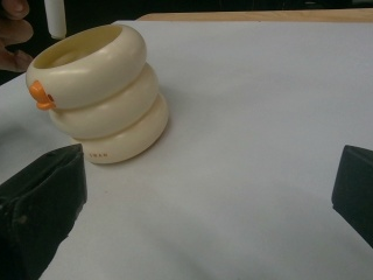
the holder located at 101,92 → the surface at 12,42 length (centimetres) = 12.6
the holder located at 101,92 distance from viewpoint (centimetres) = 18.6
the surface at 65,230 camera distance (centimetres) = 7.5
3D dist the surface at 152,55 to the surface at 68,75 (centimetres) = 26.0
